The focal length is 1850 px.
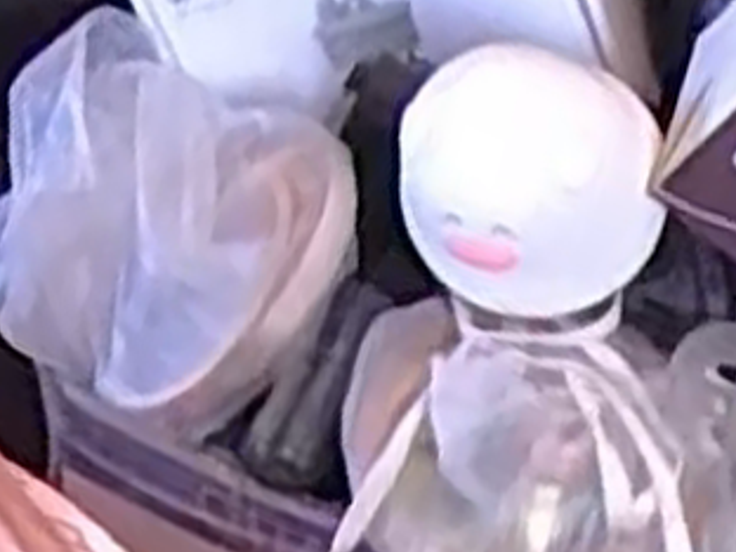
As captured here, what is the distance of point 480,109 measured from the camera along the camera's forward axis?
0.633 meters

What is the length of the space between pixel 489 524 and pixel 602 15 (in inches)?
9.88

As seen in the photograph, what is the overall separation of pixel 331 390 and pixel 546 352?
0.267 ft

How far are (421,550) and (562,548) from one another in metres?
0.050

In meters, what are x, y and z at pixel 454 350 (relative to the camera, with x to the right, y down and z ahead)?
(0.031, 0.027, 0.669)

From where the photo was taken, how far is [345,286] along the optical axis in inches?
27.90

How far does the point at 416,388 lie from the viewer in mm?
672

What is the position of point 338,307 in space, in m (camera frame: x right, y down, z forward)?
(-0.011, 0.012, 0.703)

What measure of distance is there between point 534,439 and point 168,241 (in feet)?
0.542

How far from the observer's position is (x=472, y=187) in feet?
2.063

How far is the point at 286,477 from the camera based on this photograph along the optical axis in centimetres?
69.5

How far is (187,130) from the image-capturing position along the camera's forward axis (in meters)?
0.730

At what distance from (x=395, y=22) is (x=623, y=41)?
9.8cm

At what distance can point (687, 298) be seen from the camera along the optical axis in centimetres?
70.1

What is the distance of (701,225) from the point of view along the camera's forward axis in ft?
2.158

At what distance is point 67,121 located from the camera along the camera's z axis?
721 millimetres

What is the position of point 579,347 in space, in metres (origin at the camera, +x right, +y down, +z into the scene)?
(0.078, 0.027, 0.683)
